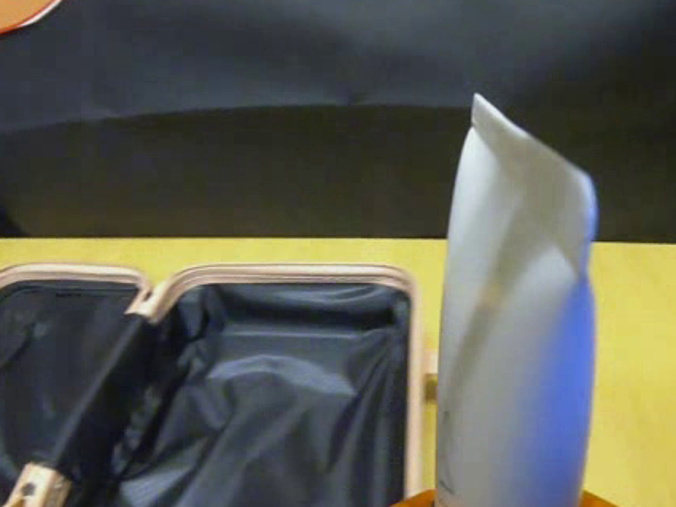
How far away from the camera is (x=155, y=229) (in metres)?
0.596

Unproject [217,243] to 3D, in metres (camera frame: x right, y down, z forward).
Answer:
(-0.144, -0.013, 0.583)

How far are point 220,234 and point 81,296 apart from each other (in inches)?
7.63

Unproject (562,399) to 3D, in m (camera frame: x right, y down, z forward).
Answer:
(0.036, 0.028, 0.075)

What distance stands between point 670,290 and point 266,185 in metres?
0.445

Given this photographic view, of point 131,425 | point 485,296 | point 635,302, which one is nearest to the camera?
point 485,296

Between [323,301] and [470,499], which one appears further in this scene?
[323,301]

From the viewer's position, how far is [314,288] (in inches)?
16.28

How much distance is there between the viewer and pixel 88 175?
0.561m

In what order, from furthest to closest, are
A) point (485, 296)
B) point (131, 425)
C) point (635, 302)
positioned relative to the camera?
point (635, 302)
point (131, 425)
point (485, 296)

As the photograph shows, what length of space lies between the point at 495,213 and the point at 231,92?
45.3 centimetres

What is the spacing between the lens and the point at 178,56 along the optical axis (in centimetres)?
46.1

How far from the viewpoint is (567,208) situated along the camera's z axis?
7.1 centimetres

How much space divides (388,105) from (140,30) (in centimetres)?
28.4

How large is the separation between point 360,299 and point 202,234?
0.268 metres

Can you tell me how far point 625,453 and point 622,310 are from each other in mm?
181

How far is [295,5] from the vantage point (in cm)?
41.7

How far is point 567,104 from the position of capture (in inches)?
16.65

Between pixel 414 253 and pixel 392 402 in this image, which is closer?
pixel 392 402

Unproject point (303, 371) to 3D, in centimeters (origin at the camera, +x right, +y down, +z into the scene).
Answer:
(-3.1, 10.2, 38.5)

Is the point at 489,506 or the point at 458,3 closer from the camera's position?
the point at 489,506

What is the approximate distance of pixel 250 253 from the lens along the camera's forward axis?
0.562 meters

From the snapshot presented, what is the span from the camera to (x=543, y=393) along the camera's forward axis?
7.5 centimetres
